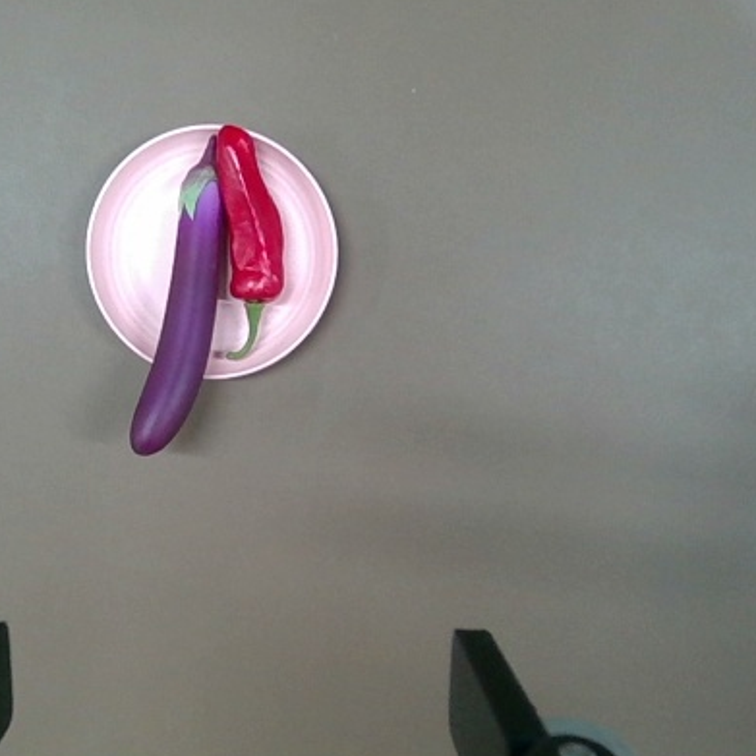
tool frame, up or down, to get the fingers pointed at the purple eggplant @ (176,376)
It's up.

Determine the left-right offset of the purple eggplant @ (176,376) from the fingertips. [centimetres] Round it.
Estimate: 7 cm to the left.

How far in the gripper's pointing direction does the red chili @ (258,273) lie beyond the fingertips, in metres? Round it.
Approx. 0.43 m.

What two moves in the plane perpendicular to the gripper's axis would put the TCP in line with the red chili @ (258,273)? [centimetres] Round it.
The gripper should go 1 cm to the left and 11 cm up.

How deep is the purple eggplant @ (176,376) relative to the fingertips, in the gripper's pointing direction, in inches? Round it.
16 in from the fingertips.

